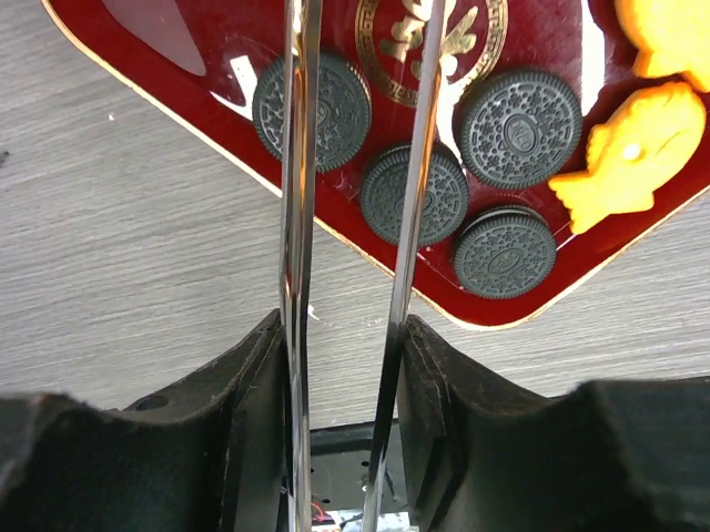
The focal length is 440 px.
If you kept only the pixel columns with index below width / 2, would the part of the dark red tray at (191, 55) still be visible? yes
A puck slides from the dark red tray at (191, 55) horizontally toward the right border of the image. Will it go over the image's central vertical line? yes
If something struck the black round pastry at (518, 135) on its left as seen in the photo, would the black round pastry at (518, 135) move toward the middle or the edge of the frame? the edge
